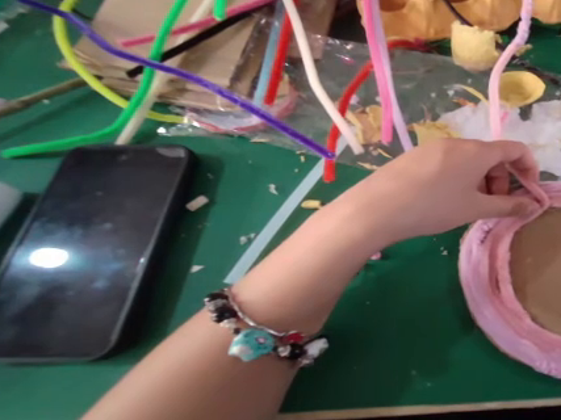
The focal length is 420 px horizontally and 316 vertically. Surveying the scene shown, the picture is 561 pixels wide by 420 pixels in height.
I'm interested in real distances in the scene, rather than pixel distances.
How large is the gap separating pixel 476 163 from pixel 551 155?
86 mm

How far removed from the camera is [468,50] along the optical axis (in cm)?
26.2

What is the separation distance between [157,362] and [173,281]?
89 millimetres

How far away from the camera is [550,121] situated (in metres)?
0.24

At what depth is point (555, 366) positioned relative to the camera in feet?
0.57

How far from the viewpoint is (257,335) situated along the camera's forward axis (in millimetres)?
183

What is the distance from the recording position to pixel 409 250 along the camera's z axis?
0.24m

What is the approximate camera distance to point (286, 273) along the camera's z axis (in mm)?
188

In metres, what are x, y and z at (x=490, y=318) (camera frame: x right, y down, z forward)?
(0.104, 0.078, 0.199)

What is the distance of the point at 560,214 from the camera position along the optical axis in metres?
0.21

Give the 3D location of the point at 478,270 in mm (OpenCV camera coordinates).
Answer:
(103, 46, 211)

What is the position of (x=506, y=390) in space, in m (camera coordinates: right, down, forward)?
(0.107, 0.124, 0.190)

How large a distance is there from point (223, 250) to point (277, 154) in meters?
0.09

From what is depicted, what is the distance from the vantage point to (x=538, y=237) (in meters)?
0.21

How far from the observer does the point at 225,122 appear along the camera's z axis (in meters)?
0.33
